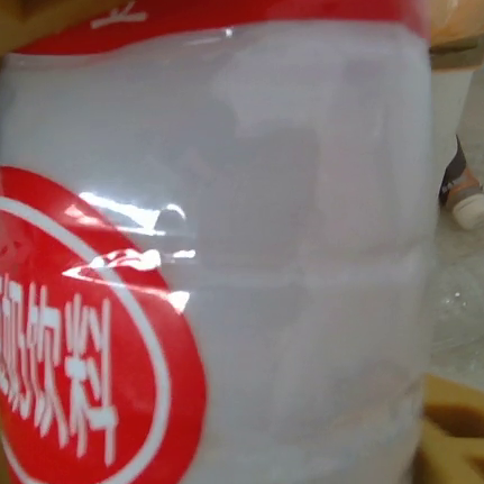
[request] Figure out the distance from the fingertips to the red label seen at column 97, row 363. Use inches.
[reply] 1.8 inches
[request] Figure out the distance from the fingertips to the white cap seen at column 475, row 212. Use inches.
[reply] 15.6 inches
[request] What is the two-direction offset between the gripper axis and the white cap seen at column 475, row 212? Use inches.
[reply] right: 9.8 inches, then down: 4.1 inches
